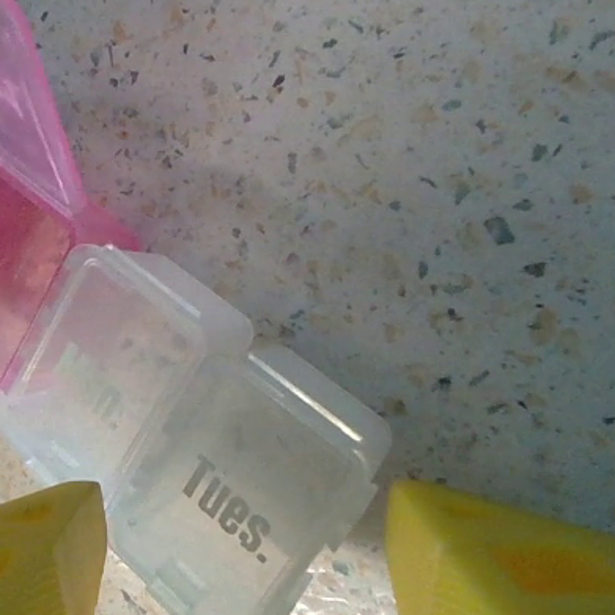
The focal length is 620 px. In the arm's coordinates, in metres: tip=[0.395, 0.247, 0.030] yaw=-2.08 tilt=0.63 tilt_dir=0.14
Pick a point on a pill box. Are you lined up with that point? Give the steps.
Pill box: pixel (123, 371)
Spot straight below the gripper: (244, 511)
Offset right in the picture ≈ -0.018 m
Offset up in the picture ≈ 0.021 m
Picture right, in the arm's axes = (cos(yaw), sin(yaw)) = (cos(-2.08), sin(-2.08)) = (-0.487, -0.873)
Picture up, in the arm's axes = (-sin(yaw), cos(yaw)) = (0.873, -0.487)
Move = offset right × picture right + offset up × picture up = -0.018 × (-0.487, -0.873) + 0.021 × (0.873, -0.487) = (0.027, 0.005) m
Goal = tip + move = (0.395, 0.247) + (0.027, 0.005) = (0.422, 0.252) m
Distance to move = √(0.027² + 0.005²) = 0.027 m
Lined up (within 0.02 m)? 0.027 ≥ 0.02, so no
